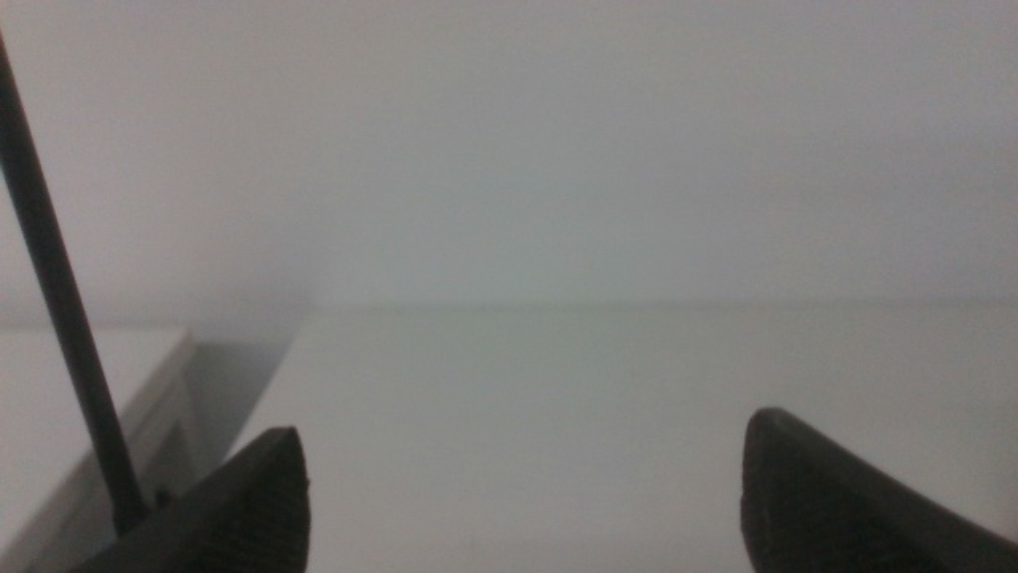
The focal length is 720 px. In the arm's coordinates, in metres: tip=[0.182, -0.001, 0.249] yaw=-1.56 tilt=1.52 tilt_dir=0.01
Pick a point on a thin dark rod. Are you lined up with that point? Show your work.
Thin dark rod: pixel (64, 303)
Going straight down, the gripper lands: below the picture
Gap right in the picture ≈ -0.262 m
Gap up in the picture ≈ 0.285 m
Picture right, in the arm's axes = (cos(yaw), sin(yaw)) = (cos(-1.56), sin(-1.56)) = (0.011, -1.000)
Picture up, in the arm's axes = (-sin(yaw), cos(yaw)) = (1.000, 0.011)
Move = gap right * picture right + gap up * picture up = -0.262 * (0.011, -1.000) + 0.285 * (1.000, 0.011) = (0.282, 0.265) m
New position = tip + move = (0.182, -0.001) + (0.282, 0.265) = (0.464, 0.264) m
Distance to move = sqrt(0.282^2 + 0.265^2) = 0.387 m
Lined up (within 0.02 m)? 0.387 >= 0.02, so no
